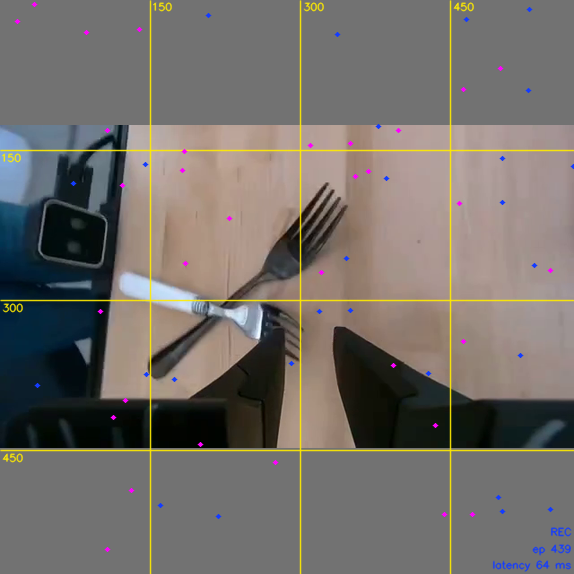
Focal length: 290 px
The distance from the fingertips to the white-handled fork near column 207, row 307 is 9.8cm.
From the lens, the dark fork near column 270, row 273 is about 17.4cm away.
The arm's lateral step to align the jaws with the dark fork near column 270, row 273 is 1.9cm to the left.
